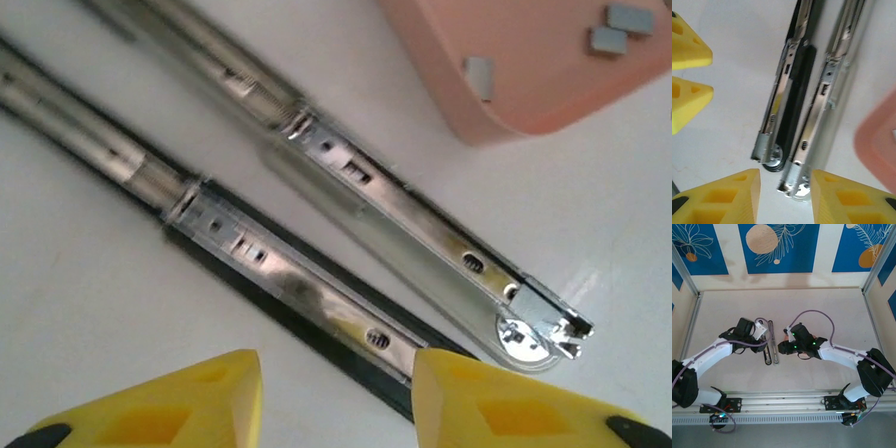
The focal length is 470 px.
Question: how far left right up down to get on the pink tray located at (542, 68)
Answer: right by 3.9in and up by 1.3in

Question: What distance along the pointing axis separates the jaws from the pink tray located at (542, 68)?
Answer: around 6.2in

